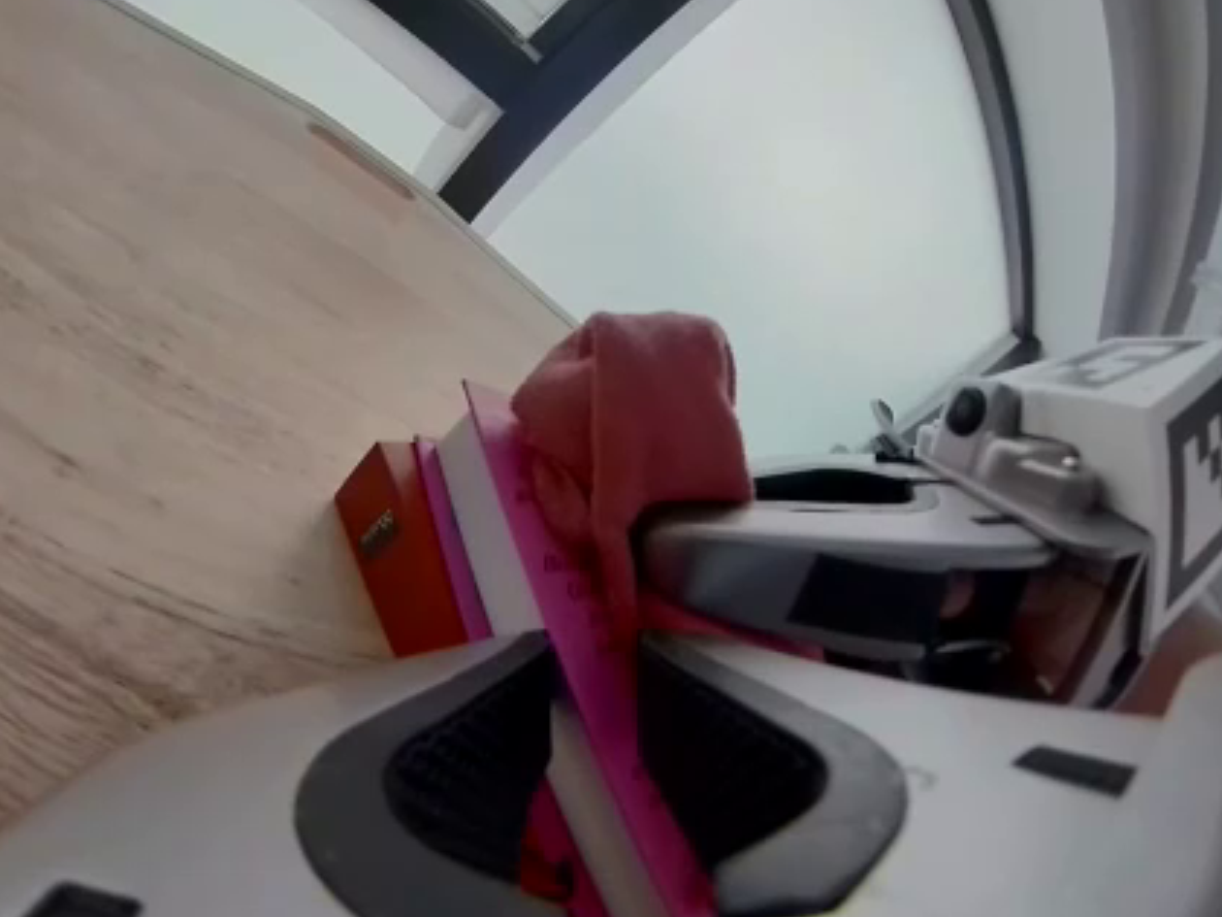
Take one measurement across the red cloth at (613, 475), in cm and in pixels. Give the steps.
Actual size ≈ 5.8 cm
Opposite edges: (538, 494), (744, 443)
Size in the image = √((744 − 538)² + (494 − 443)²) = 212 px
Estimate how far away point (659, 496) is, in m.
0.110
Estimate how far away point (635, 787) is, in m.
0.091
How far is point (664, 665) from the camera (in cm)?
8.7
